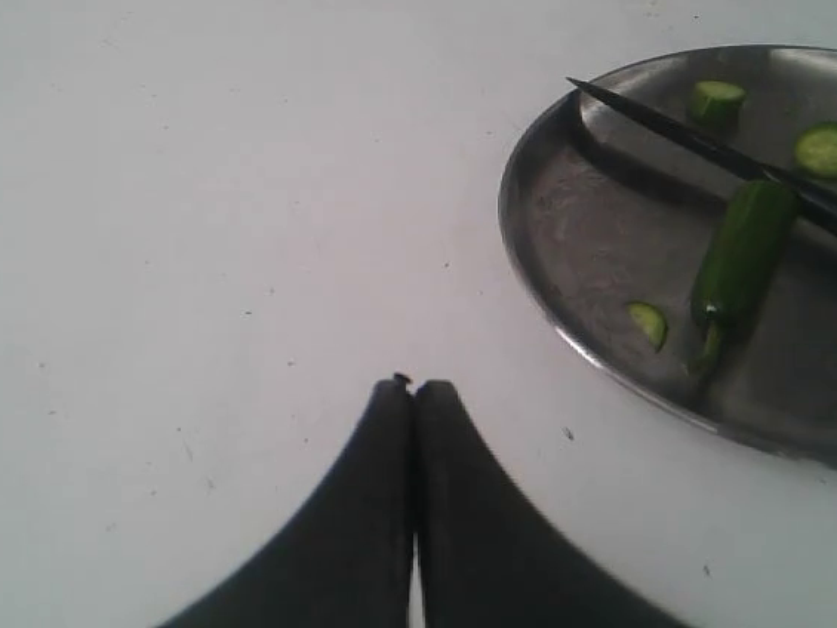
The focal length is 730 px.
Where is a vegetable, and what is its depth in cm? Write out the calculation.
Position in the image: (739, 264)
Opposite edges: (701, 263), (767, 290)
Apparent size = sqrt((767 - 701)^2 + (290 - 263)^2) = 71 px
Physical size ≈ 2.9 cm
Depth = focal length * physical size / apparent size = 730 * 2.9 / 71 = 29.8 cm
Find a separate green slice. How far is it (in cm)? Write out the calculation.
Position in the image: (648, 317)
Opposite edges: (635, 301), (664, 339)
Apparent size = sqrt((664 - 635)^2 + (339 - 301)^2) = 48 px
Physical size ≈ 1.9 cm
Depth = focal length * physical size / apparent size = 730 * 1.9 / 48 = 28.9 cm
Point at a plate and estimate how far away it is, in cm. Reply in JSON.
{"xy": [611, 212], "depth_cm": 34.2}
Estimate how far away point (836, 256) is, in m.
0.306
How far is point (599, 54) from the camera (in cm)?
45.4
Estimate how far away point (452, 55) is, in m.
0.475
